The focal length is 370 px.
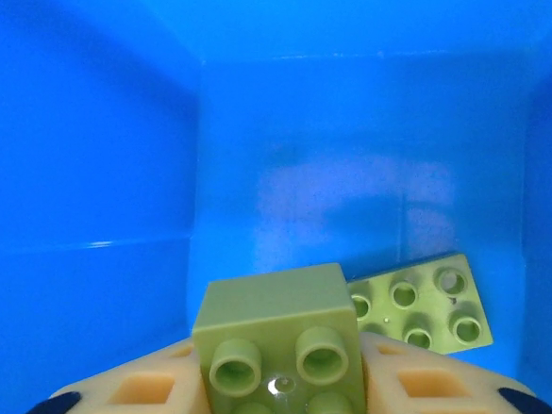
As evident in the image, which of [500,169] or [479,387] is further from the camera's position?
[500,169]

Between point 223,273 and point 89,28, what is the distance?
0.10 m

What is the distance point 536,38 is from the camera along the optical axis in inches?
4.75

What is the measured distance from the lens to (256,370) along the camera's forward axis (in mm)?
67

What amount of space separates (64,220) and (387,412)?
9.0cm

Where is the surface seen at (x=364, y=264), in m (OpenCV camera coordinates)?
(0.034, 0.022, 0.139)

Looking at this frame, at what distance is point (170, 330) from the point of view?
0.15 metres

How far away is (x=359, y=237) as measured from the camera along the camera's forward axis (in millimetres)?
140

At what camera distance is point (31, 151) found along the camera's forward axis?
9.0 centimetres

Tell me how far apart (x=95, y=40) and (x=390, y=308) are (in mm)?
125

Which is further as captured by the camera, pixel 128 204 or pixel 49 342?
pixel 128 204

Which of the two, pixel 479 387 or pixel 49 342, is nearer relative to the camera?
pixel 479 387

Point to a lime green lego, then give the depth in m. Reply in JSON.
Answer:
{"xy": [278, 347], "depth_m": 0.071}

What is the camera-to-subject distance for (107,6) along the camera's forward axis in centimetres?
10.8

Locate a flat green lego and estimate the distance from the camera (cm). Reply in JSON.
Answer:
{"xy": [420, 315], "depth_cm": 12.4}

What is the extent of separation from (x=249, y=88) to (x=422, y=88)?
0.219 feet

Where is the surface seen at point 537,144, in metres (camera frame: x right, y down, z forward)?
(0.087, -0.021, 0.120)

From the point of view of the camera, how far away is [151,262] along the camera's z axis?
5.29 inches

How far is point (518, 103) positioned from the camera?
126 millimetres

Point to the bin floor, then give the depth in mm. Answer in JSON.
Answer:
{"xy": [359, 155], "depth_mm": 141}
